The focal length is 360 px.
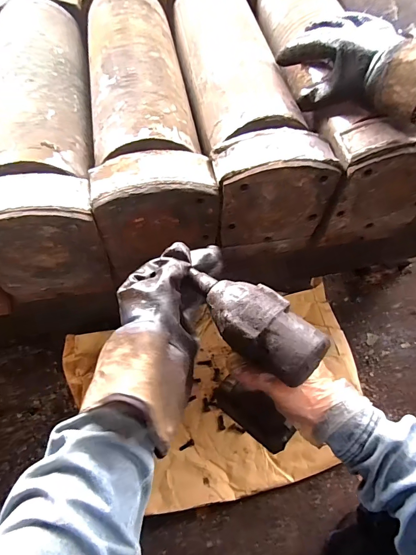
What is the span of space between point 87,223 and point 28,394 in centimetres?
59.4

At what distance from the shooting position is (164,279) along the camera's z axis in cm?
35.3

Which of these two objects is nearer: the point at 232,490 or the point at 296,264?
the point at 232,490

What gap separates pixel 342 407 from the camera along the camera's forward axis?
1.106ft

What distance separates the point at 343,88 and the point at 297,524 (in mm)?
763

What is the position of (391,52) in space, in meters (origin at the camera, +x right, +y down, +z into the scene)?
(0.224, -0.273, 0.464)

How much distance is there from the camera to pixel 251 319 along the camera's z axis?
32.5 centimetres

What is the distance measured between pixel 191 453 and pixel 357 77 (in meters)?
0.702

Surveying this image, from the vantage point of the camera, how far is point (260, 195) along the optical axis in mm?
487

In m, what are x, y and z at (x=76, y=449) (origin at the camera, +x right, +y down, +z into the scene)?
(-0.100, 0.132, 0.267)

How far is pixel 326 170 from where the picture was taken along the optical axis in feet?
1.574

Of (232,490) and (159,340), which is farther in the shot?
(232,490)

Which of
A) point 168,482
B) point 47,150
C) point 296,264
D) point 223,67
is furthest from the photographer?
point 296,264

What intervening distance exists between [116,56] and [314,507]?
88.4cm

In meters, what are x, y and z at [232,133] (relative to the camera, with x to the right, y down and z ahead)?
(0.034, -0.196, 0.515)

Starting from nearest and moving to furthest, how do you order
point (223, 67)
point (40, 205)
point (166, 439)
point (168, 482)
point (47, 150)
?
1. point (166, 439)
2. point (40, 205)
3. point (47, 150)
4. point (223, 67)
5. point (168, 482)

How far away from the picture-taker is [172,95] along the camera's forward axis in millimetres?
550

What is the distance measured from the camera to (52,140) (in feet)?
1.635

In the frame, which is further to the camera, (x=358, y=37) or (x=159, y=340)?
(x=358, y=37)

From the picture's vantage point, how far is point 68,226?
44.9 cm

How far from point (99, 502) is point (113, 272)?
14.40 inches

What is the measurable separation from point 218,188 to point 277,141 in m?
0.097

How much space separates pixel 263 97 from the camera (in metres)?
0.518
